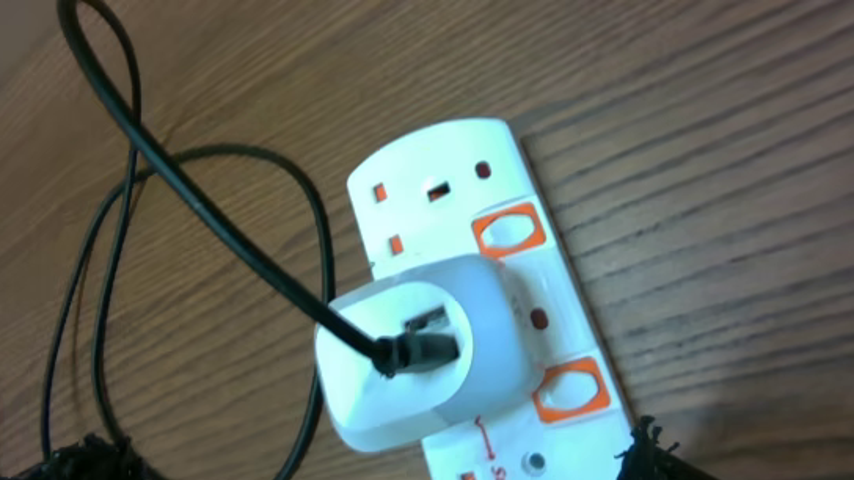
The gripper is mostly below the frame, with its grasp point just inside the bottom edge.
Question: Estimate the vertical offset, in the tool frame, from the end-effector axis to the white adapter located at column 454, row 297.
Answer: 0.008 metres up

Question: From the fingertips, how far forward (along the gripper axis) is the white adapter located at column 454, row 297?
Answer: ~0.054 metres

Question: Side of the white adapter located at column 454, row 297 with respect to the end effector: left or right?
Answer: right

